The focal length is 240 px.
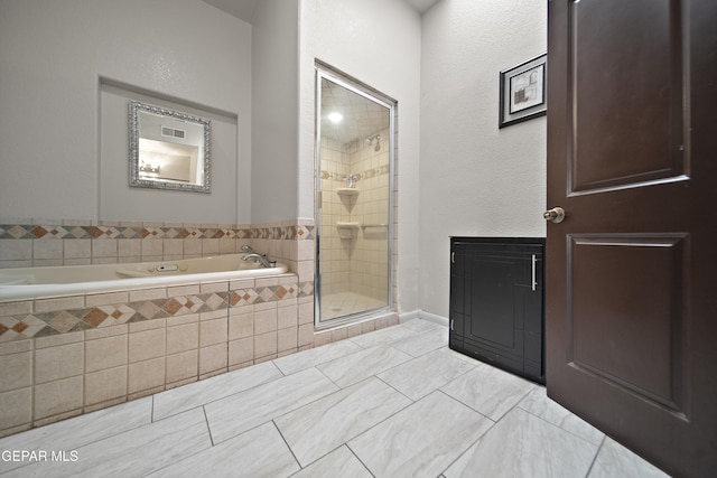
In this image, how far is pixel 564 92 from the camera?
1097 mm

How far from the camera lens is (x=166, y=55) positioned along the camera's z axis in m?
1.99

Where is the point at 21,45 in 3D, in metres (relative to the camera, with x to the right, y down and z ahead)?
(-2.16, -1.25, 1.55)

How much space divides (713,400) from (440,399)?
2.74 ft

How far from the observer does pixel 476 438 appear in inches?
36.2

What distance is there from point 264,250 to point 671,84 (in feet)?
7.63

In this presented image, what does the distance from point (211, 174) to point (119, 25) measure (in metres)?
1.17

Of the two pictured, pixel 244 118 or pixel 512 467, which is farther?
pixel 244 118

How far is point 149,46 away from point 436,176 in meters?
2.57

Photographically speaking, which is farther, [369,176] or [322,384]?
[369,176]

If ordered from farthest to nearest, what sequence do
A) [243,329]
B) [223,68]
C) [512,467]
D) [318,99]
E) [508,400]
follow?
1. [223,68]
2. [318,99]
3. [243,329]
4. [508,400]
5. [512,467]

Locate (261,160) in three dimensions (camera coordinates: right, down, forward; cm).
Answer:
(-87, -71, 217)

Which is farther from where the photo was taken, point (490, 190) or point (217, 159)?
point (217, 159)

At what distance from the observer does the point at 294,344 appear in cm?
162

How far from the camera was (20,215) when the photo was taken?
61.3 inches

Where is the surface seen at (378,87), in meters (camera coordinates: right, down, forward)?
(0.17, -1.30, 2.07)

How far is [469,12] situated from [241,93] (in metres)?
2.11

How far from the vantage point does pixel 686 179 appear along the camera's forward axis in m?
0.76

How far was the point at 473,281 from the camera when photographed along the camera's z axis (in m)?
1.58

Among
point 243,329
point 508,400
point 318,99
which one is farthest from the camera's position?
point 318,99

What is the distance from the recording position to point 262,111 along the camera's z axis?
214 cm

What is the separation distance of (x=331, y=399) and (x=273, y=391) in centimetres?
31

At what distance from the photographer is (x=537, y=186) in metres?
1.59
